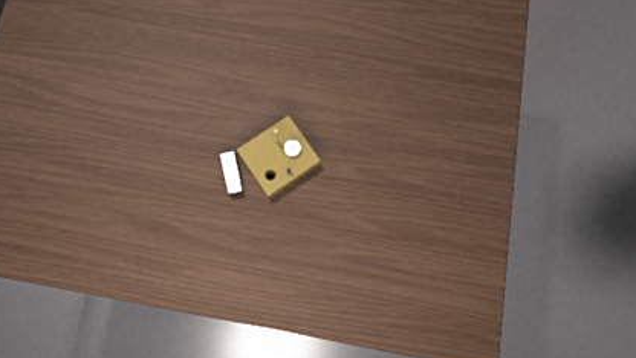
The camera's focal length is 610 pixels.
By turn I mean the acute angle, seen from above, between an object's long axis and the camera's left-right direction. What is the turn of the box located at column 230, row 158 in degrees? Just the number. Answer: 76
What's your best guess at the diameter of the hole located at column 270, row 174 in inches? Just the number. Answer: 0.6
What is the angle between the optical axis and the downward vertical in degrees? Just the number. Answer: 11
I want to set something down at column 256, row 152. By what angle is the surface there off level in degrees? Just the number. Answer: 0
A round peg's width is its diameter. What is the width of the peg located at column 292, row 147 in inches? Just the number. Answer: 0.9
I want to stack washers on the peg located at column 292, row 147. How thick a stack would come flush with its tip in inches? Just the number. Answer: 0.3
